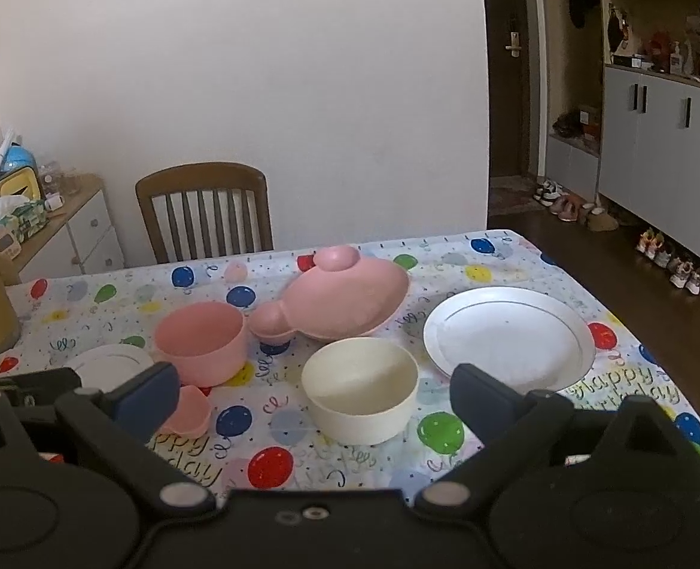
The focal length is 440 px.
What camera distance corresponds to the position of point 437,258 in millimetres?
717

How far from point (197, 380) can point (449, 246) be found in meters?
0.469

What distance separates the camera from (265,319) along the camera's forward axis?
567 millimetres

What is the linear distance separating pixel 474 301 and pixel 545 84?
2.867m

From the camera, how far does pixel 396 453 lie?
15.71 inches

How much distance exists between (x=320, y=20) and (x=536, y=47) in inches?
88.28

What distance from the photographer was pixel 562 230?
8.165ft

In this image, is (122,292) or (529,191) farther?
(529,191)

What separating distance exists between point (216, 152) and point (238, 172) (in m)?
0.147

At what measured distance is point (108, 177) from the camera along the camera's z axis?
1.265m

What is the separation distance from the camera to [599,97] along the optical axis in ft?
8.207

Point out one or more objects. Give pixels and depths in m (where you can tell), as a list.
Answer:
- pink bowl (200, 341)
- large plate (509, 337): 0.528 m
- bear plate (344, 298): 0.633 m
- cream bowl (359, 388): 0.469 m

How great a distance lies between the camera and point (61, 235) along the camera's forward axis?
3.177ft

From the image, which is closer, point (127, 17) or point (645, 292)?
point (127, 17)

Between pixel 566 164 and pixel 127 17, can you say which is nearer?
pixel 127 17

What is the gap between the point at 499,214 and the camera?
8.887 ft

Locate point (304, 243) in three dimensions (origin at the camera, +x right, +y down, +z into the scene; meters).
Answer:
(-0.154, -0.139, 1.492)

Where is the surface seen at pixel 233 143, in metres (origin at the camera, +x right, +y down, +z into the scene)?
(-0.355, -0.434, 1.289)
